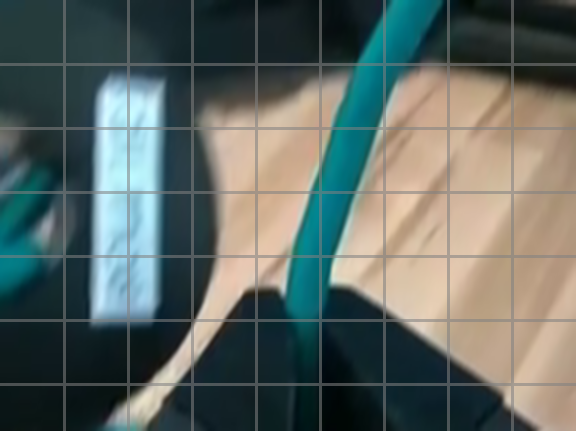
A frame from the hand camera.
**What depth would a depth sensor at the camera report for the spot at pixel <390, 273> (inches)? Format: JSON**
{"answer_in": 17.8}

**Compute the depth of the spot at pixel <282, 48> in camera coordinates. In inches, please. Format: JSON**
{"answer_in": 6.1}

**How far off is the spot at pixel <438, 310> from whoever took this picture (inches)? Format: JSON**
{"answer_in": 17.0}

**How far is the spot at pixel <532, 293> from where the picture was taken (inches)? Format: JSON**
{"answer_in": 17.0}

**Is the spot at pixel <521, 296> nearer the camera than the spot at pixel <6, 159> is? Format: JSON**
{"answer": false}

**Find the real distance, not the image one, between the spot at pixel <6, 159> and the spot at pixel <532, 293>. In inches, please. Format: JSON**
{"answer_in": 13.6}

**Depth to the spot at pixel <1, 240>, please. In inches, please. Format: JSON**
{"answer_in": 4.8}

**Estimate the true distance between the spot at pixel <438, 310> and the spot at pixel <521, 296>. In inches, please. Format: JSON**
{"answer_in": 1.5}

